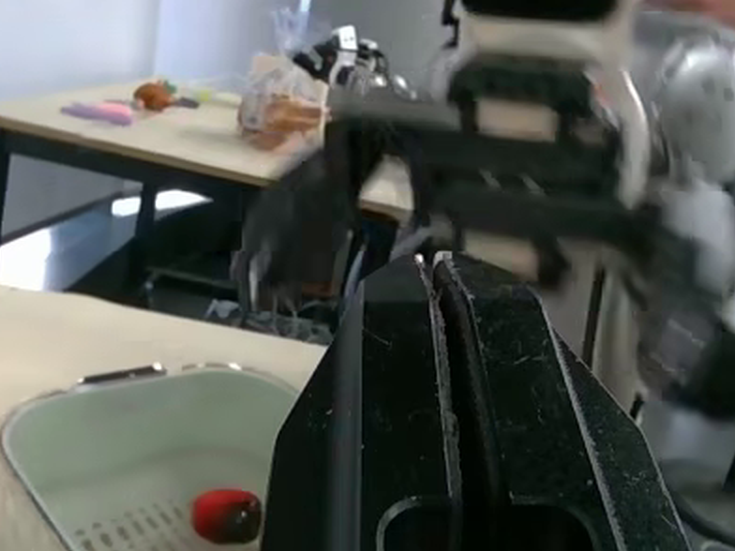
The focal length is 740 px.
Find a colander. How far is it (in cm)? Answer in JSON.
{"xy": [137, 529], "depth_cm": 34.8}
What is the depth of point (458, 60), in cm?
19.5
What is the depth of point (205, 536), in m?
0.355
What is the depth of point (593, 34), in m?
0.186
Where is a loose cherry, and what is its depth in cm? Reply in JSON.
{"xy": [225, 518], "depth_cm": 35.9}
